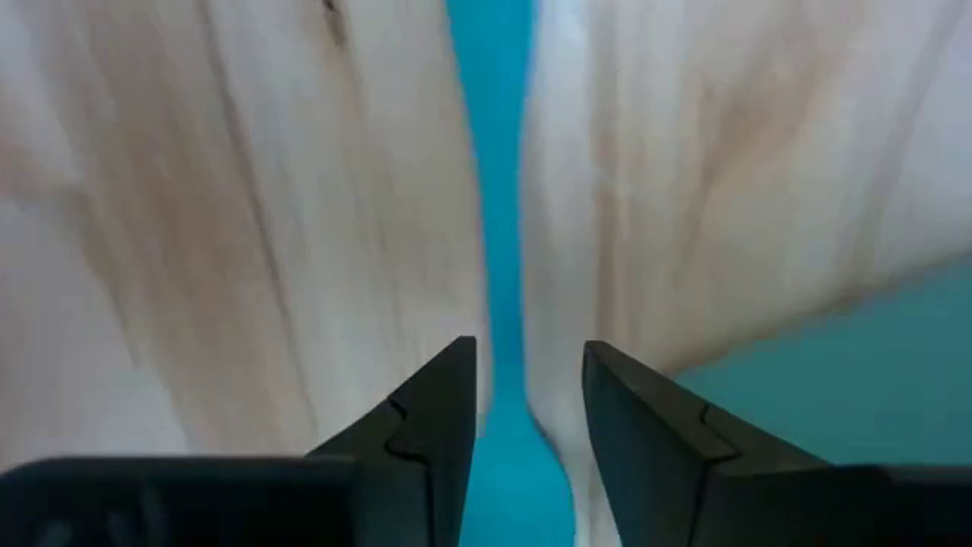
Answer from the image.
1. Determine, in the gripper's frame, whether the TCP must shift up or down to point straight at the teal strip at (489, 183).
Up
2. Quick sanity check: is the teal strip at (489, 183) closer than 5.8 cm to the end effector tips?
Yes
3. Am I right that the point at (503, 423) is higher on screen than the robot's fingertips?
No
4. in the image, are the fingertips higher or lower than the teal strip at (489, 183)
Lower
